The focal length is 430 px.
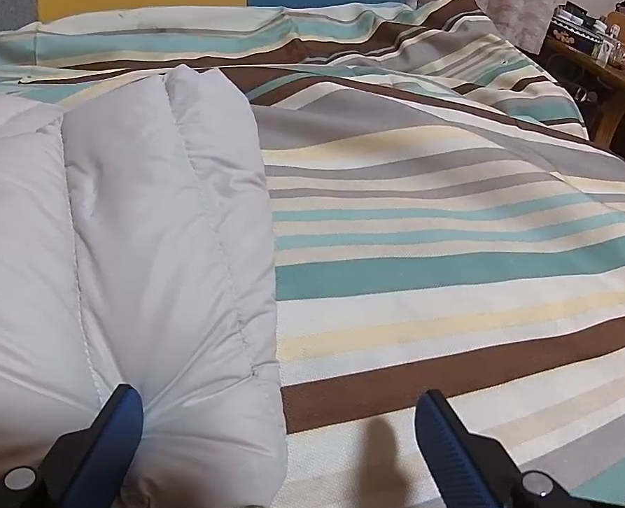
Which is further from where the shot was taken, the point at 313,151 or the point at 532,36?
the point at 532,36

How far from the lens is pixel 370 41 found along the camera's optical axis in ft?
2.397

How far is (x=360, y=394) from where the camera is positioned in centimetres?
13.3

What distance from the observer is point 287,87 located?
0.260 m

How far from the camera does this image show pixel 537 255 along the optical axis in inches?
8.32

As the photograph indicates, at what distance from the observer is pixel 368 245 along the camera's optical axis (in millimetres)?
189

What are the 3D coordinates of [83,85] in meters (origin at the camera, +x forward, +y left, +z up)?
(0.289, 0.178, 0.139)

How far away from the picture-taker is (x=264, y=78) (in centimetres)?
26.8

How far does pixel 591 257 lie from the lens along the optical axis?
0.717ft

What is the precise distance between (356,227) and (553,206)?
129 mm

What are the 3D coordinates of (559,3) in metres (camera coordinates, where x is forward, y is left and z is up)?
(1.301, -1.007, 1.014)

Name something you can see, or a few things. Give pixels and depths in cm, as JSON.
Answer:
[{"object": "wooden desk", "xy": [610, 77], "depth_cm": 100.8}, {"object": "striped bedspread", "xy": [486, 266], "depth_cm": 19.5}]

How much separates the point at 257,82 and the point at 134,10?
52.8cm

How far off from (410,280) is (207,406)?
106mm

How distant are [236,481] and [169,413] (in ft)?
0.078

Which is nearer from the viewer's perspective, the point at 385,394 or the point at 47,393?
the point at 47,393

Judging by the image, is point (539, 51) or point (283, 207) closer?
point (283, 207)

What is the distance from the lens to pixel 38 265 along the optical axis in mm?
109
